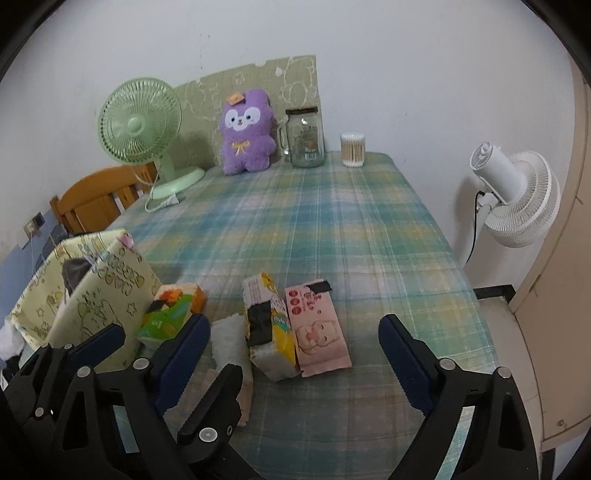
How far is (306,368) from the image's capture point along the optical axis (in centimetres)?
15.5

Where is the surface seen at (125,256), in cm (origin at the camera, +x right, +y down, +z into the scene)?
(-16.1, 0.3, 17.5)

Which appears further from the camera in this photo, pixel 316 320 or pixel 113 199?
pixel 113 199

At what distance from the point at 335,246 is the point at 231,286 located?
0.420 ft

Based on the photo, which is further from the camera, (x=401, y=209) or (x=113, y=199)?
(x=113, y=199)

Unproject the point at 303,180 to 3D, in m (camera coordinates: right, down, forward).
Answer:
(0.020, -0.147, 0.435)

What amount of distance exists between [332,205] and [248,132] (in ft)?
0.940

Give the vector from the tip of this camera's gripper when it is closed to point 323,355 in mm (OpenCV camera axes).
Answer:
(22, 41, 32)

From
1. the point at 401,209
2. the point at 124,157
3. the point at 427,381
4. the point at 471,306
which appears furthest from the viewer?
the point at 124,157

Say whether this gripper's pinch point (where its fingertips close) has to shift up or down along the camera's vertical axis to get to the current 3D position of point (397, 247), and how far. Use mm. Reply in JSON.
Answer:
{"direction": "up", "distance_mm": 45}

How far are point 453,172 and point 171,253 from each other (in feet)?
2.432

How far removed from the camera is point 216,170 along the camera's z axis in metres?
0.583

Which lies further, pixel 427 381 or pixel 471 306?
pixel 471 306

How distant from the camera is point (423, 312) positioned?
0.180 metres

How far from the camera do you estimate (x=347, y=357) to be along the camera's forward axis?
0.519ft

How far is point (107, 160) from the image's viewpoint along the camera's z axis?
594mm

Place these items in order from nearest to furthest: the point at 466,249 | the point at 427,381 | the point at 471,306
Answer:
the point at 427,381 < the point at 471,306 < the point at 466,249

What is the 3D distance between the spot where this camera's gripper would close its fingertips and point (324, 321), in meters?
0.061

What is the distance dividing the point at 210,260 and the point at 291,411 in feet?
0.676

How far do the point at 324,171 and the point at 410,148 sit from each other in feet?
0.932

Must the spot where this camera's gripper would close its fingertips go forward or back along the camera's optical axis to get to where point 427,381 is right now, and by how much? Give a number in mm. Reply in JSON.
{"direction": "back", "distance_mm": 68}

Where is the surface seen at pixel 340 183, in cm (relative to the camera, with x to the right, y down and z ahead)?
(8.6, -13.1, 40.1)

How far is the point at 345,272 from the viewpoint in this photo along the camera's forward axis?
23.3 cm

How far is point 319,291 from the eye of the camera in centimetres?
20.7

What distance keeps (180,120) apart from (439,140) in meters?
0.666

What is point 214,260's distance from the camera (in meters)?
0.278

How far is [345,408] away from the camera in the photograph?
133mm
